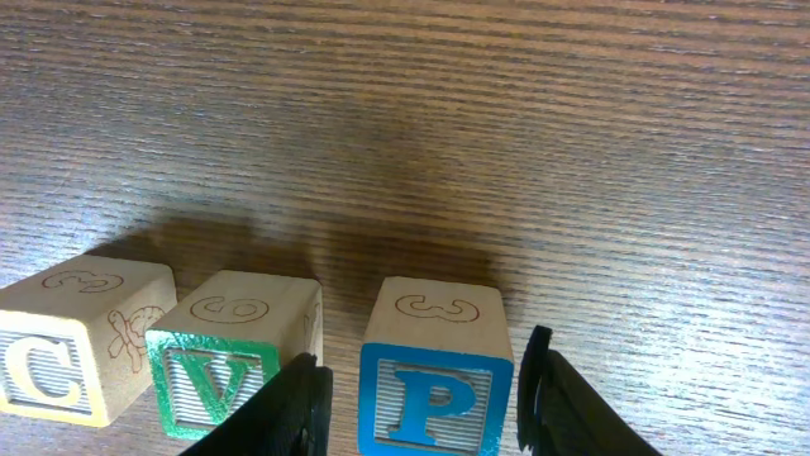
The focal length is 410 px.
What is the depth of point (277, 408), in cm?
6.5
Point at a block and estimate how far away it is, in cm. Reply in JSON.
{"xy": [80, 310], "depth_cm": 9.1}
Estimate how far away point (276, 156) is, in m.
0.102
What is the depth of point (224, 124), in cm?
10.1
